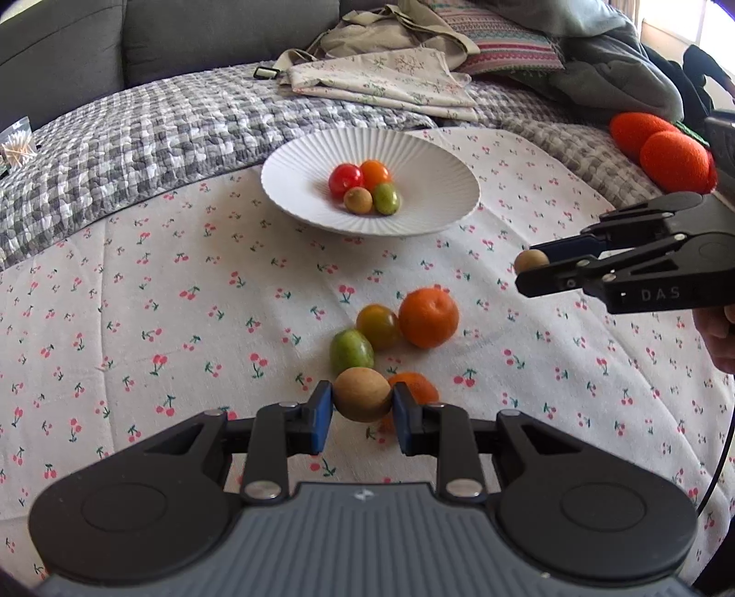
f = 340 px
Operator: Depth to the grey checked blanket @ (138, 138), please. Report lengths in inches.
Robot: 12.6 inches
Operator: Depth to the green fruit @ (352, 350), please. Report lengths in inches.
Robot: 8.0 inches
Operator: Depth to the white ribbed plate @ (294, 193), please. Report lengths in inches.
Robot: 11.9 inches
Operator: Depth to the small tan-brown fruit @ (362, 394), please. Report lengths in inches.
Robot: 5.5 inches
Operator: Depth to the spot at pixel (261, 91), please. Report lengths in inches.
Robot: 16.7 inches
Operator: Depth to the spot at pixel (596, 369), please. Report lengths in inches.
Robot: 8.9 inches
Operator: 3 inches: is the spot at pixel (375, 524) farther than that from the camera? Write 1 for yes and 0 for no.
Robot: 0
